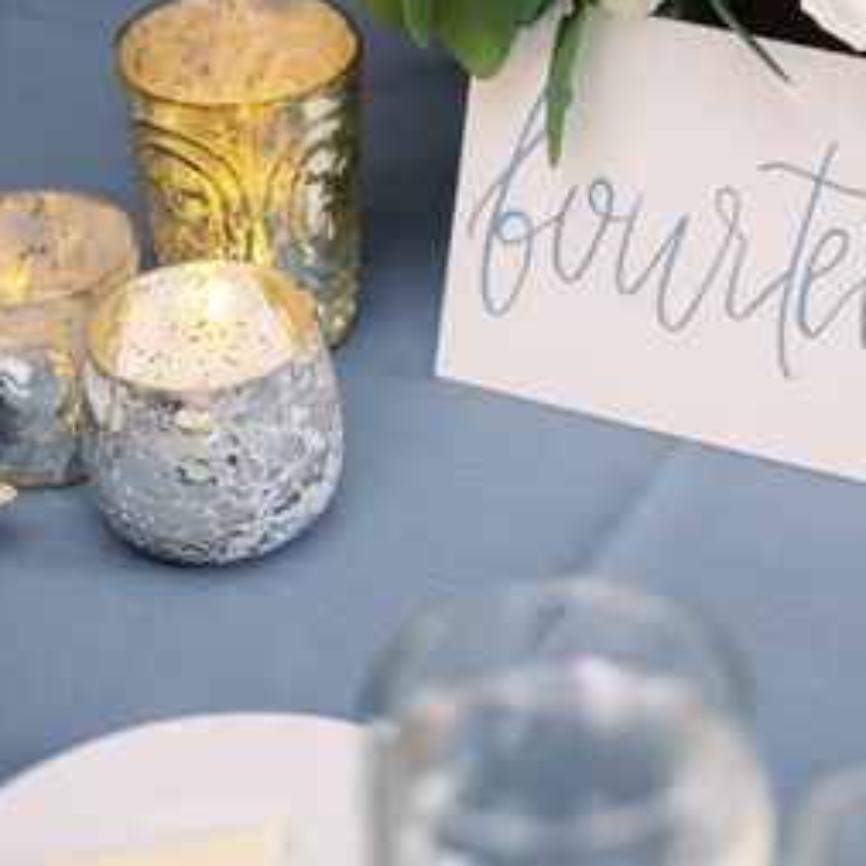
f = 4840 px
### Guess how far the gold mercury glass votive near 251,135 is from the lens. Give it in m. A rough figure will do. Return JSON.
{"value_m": 1.4}

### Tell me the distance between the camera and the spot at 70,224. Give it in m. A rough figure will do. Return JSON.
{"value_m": 1.4}

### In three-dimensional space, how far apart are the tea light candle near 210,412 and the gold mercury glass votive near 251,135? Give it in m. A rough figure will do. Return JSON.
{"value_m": 0.1}

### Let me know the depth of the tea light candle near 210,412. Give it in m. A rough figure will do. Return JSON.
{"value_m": 1.3}

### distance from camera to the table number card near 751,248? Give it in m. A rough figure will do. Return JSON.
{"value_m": 1.4}

